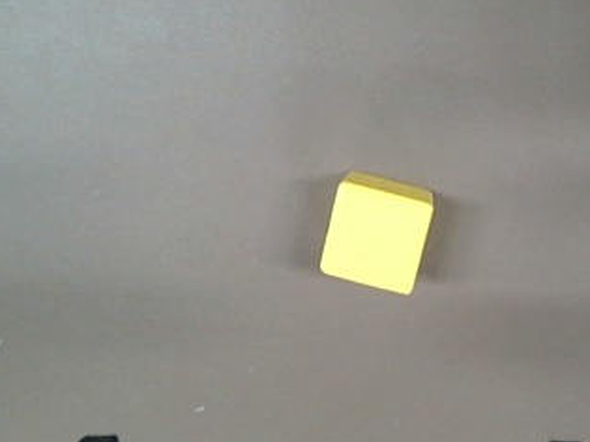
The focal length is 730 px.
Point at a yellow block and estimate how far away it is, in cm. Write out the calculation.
Position in the image: (381, 216)
Opposite edges: (330, 220), (424, 244)
Size in the image = √((424 − 330)² + (244 − 220)²) = 97 px
Actual size ≈ 5.0 cm
Distance from the camera = focal length × actual size ÷ size in the image = 730 × 5.0 ÷ 97 = 37.6 cm
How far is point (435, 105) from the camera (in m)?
0.410
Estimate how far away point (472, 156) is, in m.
0.413
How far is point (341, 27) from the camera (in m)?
0.406
